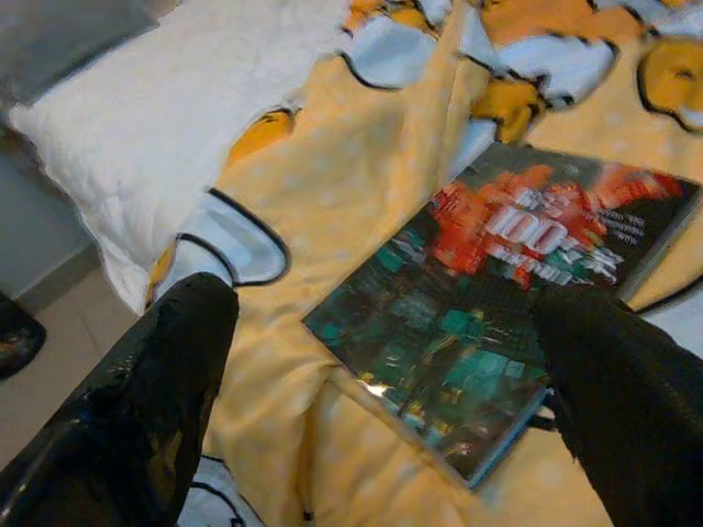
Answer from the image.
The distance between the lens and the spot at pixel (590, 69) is 35.5 centimeters.
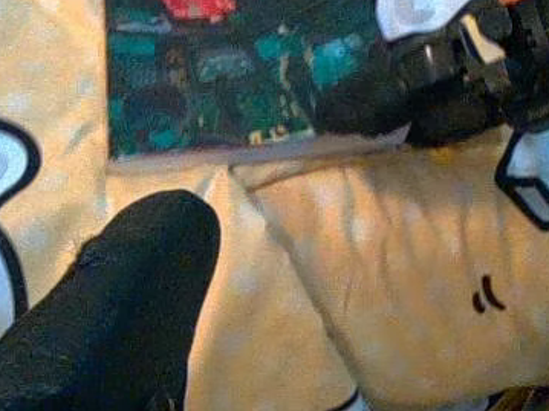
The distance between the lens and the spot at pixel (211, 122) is 29.8 centimeters.
